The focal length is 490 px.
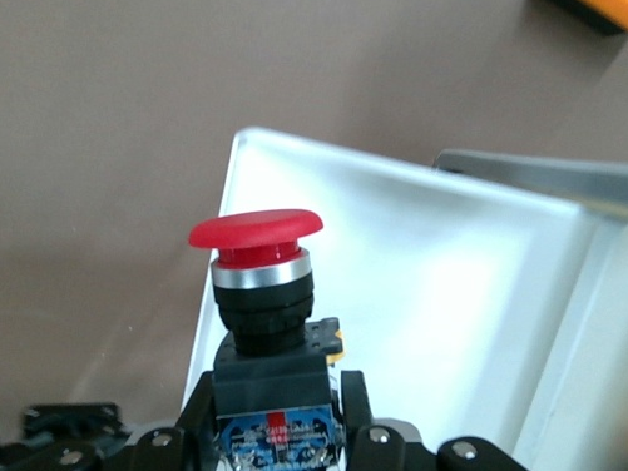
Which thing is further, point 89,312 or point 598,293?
point 89,312

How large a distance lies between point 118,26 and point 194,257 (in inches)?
7.40

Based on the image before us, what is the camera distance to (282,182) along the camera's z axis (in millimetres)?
230

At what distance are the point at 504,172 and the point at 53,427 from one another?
0.963ft

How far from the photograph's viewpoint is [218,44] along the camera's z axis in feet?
1.19

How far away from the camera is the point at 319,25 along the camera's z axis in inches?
14.21

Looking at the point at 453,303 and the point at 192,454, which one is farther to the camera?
the point at 453,303

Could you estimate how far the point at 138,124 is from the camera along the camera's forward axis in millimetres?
377

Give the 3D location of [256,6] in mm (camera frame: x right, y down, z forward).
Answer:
(-43, -172, 357)

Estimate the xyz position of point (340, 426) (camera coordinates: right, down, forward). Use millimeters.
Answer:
(8, 55, 142)

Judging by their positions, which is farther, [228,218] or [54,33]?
[54,33]

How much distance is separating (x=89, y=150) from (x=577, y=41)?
0.39 m

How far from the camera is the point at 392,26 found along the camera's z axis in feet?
1.19

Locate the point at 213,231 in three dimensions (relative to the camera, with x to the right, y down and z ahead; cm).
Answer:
(-2.9, -0.1, 14.2)

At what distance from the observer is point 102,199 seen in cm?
39.0

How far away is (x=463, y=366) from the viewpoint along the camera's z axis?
246 mm

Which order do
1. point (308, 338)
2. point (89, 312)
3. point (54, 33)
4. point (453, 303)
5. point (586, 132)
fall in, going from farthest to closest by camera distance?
1. point (89, 312)
2. point (586, 132)
3. point (54, 33)
4. point (453, 303)
5. point (308, 338)

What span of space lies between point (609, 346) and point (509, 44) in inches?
9.42

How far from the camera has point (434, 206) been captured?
22.8 cm

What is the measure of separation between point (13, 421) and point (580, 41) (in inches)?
22.63

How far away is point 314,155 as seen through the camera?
0.744ft

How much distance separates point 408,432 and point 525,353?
0.413ft

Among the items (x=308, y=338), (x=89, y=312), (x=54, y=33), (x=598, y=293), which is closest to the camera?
(x=308, y=338)
